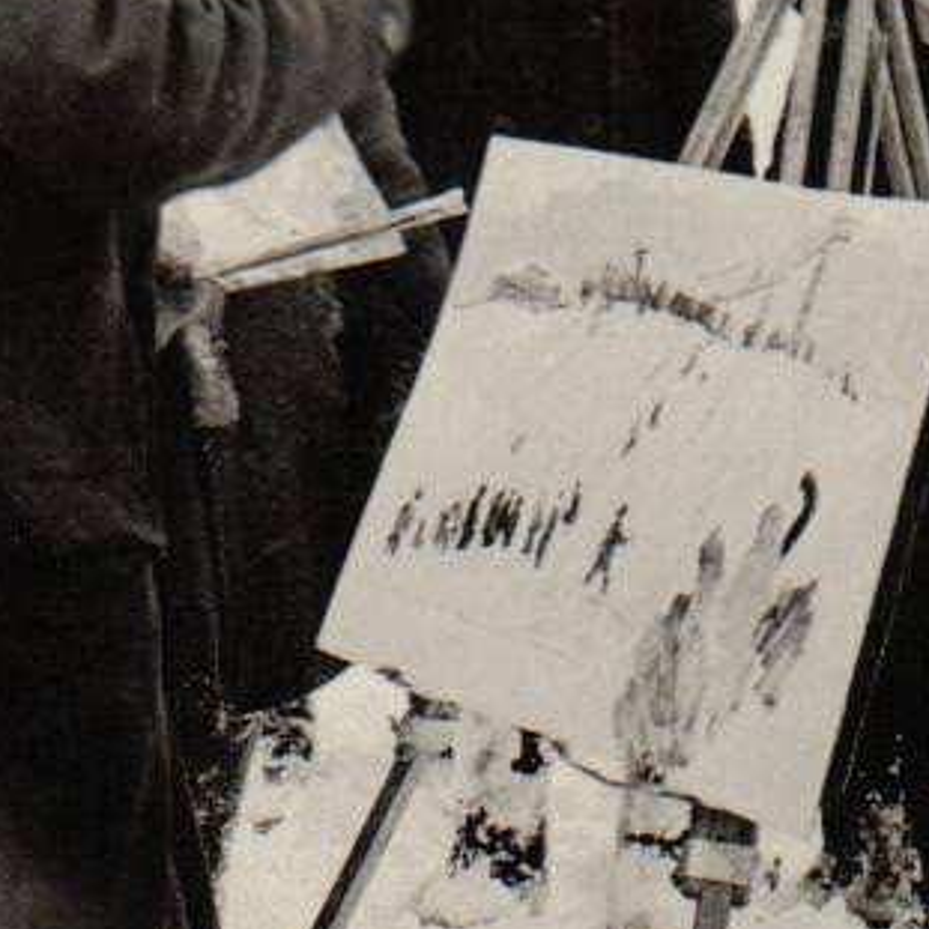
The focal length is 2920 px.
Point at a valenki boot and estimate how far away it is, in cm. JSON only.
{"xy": [494, 828], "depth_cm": 365.7}
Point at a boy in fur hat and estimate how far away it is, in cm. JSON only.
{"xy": [560, 58], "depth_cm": 329.7}
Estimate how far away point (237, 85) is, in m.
2.525
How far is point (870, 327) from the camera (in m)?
2.699
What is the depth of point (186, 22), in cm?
248.3
